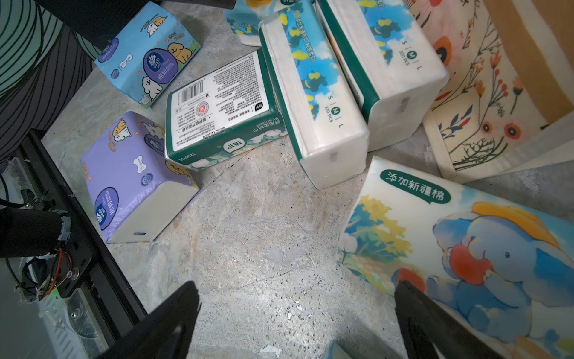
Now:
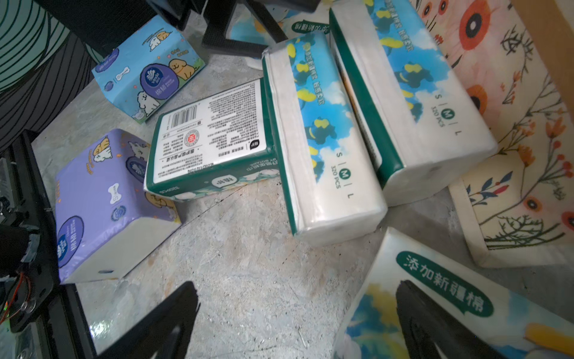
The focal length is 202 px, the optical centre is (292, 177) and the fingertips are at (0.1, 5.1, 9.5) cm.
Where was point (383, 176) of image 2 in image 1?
[366, 113]
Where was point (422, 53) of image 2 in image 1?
[391, 9]
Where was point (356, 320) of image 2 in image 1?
[352, 222]
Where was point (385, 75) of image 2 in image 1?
[362, 31]
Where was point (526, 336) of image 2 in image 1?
[473, 210]
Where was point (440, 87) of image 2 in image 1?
[406, 35]
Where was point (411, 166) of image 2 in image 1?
[385, 97]
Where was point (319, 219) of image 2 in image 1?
[318, 147]
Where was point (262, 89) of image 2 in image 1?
[260, 58]
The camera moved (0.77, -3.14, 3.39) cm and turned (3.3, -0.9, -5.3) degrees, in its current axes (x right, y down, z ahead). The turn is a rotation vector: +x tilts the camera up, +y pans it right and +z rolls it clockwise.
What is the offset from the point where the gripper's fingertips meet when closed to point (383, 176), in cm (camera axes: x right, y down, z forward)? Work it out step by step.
Match in image 1: (366, 113)
Lens distortion: small, but non-square pixels can throw off triangulation
Depth by eye: about 12.4 cm
Right of the camera = (x - centre x) * depth / focal length = (383 - 292) * 12.4 / 202 = 5.6 cm
Down from the camera = (y - centre y) * depth / focal length = (176 - 177) * 12.4 / 202 = -0.1 cm
From the fingertips = (right, down, depth) - fingertips = (5.6, -0.1, 12.4) - (0.1, 5.1, 9.5) = (5.5, -5.2, 2.9) cm
Would closing now pinch that exact spot? no
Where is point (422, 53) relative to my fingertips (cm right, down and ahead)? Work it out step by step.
Match in image 1: (391, 9)
Lens distortion: small, but non-square pixels can throw off triangulation
Depth by eye: about 12.9 cm
Right of the camera: about 8.3 cm
Down from the camera: about -7.4 cm
From the fingertips = (right, down, depth) - fingertips = (8.3, -7.4, 12.9) - (0.1, 5.1, 9.5) = (8.2, -12.5, 3.4) cm
Would closing now pinch that exact spot? no
